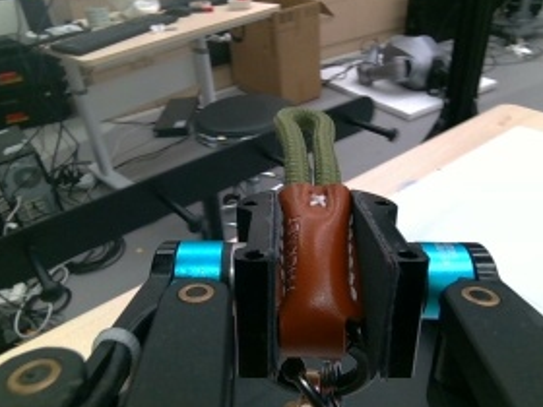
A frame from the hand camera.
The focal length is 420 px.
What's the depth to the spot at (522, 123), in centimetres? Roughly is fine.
68 centimetres
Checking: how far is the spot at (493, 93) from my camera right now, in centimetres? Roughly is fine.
248 centimetres
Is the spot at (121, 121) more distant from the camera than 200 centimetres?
yes
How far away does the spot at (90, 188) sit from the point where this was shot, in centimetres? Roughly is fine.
182 centimetres
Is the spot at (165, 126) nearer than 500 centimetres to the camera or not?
yes
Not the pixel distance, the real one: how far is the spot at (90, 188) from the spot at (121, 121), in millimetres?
787 millimetres
